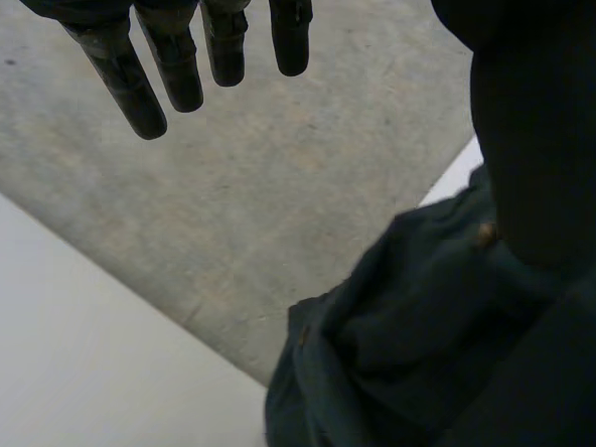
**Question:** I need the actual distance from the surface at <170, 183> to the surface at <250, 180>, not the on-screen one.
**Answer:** 3.7 inches

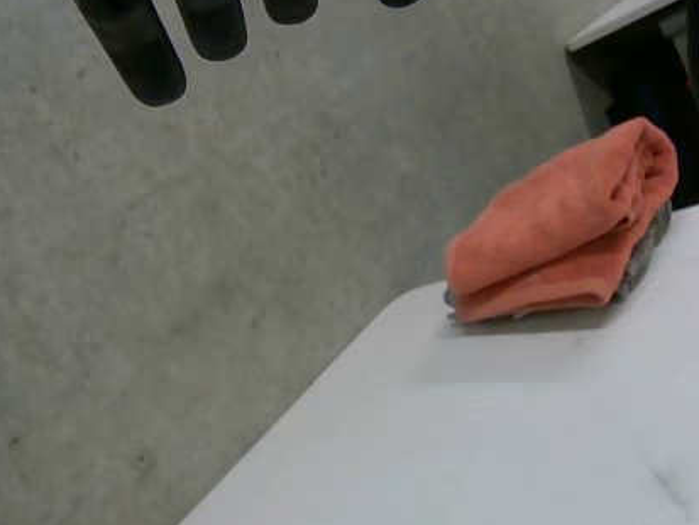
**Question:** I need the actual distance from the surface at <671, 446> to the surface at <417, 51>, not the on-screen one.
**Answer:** 37.2 inches

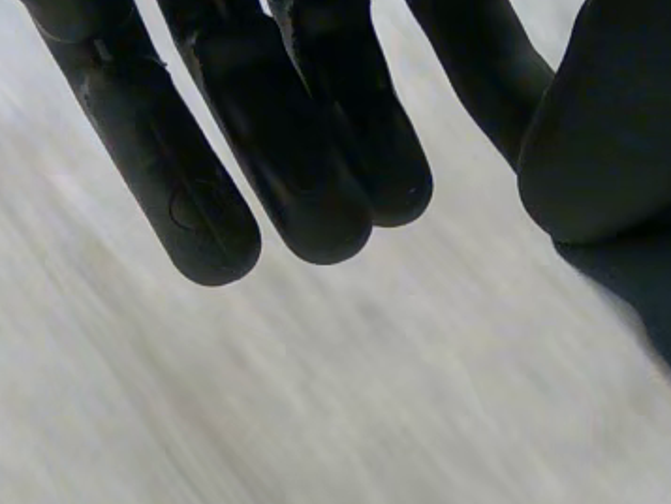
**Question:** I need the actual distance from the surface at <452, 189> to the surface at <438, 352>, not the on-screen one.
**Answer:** 7.3 inches

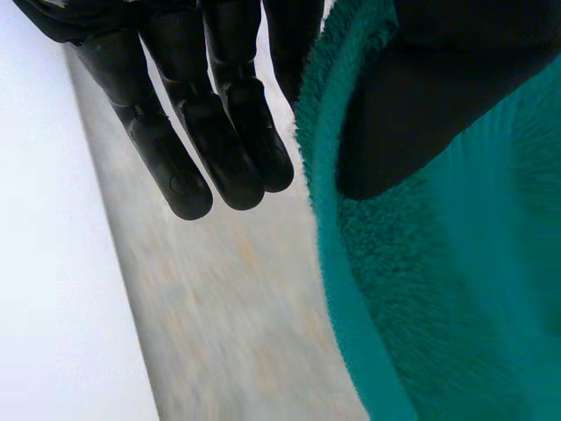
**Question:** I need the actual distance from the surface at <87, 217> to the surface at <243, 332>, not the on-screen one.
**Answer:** 13.7 inches

